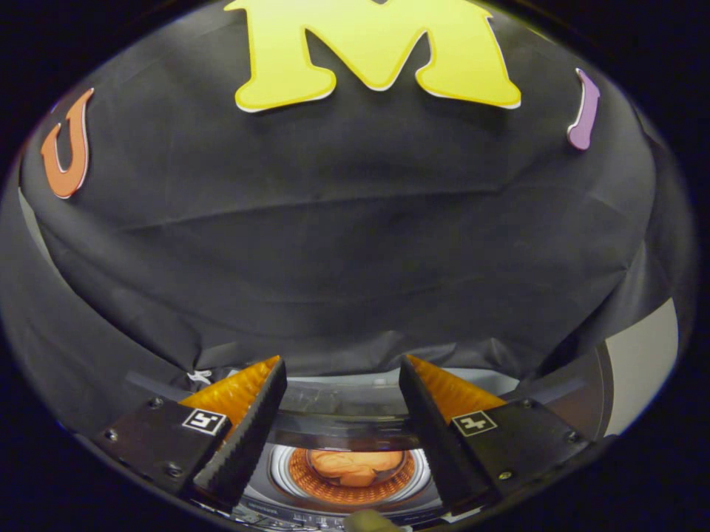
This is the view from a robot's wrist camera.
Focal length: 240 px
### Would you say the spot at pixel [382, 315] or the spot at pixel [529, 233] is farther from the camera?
spot at pixel [382, 315]

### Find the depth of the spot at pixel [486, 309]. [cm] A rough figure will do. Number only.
66

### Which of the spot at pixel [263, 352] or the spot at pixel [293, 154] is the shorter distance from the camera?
spot at pixel [293, 154]

